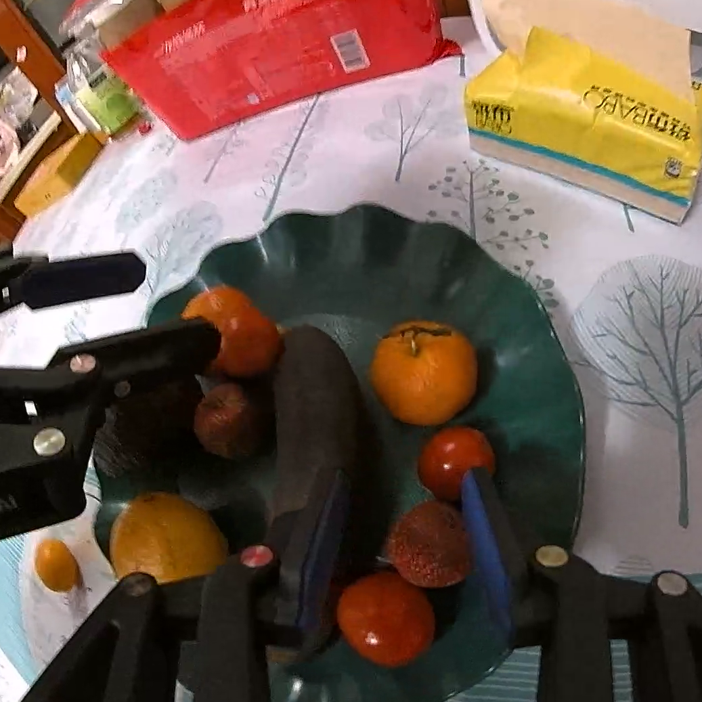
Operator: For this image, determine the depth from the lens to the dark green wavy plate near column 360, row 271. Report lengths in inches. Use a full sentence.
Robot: The camera sees the dark green wavy plate near column 360, row 271 at a depth of 7.7 inches.
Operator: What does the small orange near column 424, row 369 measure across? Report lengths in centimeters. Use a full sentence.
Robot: The real width of the small orange near column 424, row 369 is roughly 4.0 centimeters.
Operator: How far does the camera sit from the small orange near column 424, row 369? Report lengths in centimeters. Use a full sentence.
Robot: Along the camera's viewing axis, the small orange near column 424, row 369 is 14.3 centimeters out.
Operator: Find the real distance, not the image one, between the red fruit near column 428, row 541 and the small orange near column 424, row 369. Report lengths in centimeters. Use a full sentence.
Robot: In the real scene, the red fruit near column 428, row 541 and the small orange near column 424, row 369 are separated by 5.8 centimeters, point to point.
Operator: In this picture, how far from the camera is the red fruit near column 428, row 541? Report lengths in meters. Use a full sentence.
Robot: The depth of the red fruit near column 428, row 541 is 0.124 meters.
